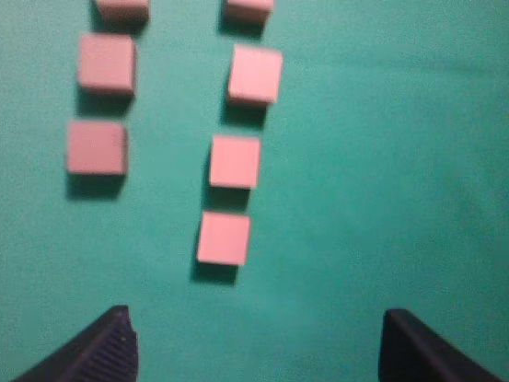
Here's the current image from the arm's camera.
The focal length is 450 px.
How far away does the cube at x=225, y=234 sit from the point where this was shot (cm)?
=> 28.4 cm
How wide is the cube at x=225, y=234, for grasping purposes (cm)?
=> 3.0 cm
